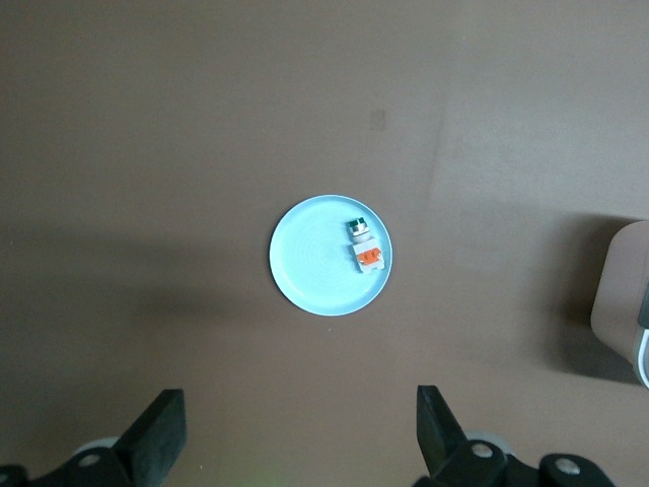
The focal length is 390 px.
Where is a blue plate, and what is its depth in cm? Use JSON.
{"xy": [316, 273], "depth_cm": 60.7}
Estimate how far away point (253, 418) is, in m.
0.649
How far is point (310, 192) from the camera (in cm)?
59.4
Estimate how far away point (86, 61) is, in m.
0.574
